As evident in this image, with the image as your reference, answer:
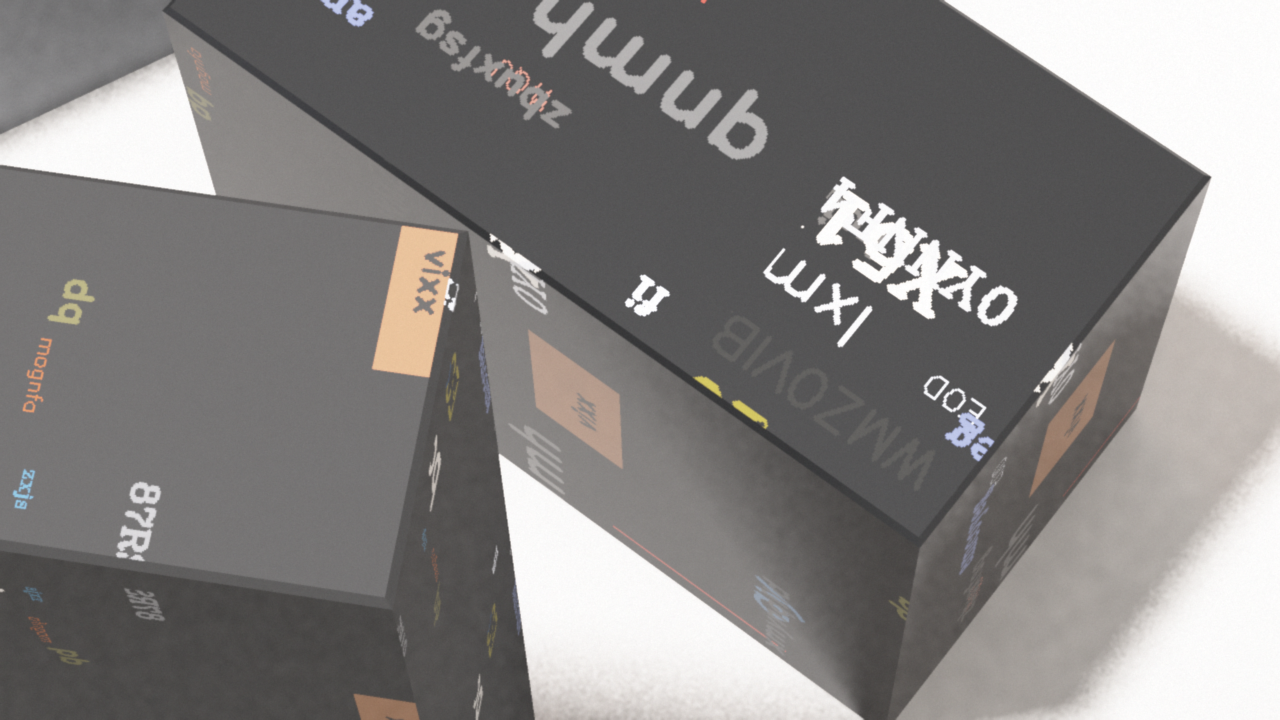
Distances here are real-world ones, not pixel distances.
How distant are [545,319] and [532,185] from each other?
18 millimetres

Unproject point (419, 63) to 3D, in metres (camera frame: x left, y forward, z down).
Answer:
(0.028, 0.434, -0.038)

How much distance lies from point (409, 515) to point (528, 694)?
0.476 feet

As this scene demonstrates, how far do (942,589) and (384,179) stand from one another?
0.296 ft

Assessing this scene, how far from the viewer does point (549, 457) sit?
1.581ft

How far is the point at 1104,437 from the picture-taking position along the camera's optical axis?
1.602 feet

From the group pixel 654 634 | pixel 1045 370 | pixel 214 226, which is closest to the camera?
pixel 214 226

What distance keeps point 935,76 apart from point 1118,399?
0.068 metres

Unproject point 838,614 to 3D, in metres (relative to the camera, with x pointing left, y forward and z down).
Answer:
(-0.026, 0.450, 0.034)

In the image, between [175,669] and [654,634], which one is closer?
[175,669]

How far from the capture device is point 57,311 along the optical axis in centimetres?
31.8

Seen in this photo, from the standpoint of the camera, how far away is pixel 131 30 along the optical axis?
0.513 metres

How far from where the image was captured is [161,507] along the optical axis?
310 millimetres

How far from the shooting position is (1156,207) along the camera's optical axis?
1.394 feet

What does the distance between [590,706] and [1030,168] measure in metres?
0.108

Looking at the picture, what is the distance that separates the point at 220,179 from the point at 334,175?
4.1 cm

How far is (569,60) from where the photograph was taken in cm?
43.4

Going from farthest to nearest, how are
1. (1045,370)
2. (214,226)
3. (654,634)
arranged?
(654,634), (1045,370), (214,226)

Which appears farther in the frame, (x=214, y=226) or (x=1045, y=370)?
(x=1045, y=370)

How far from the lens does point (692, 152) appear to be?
42.9 centimetres

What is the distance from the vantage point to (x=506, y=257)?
425 mm

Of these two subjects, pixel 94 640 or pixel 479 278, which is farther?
pixel 479 278

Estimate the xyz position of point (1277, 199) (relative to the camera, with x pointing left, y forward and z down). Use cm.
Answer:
(-9.6, 51.3, -2.4)
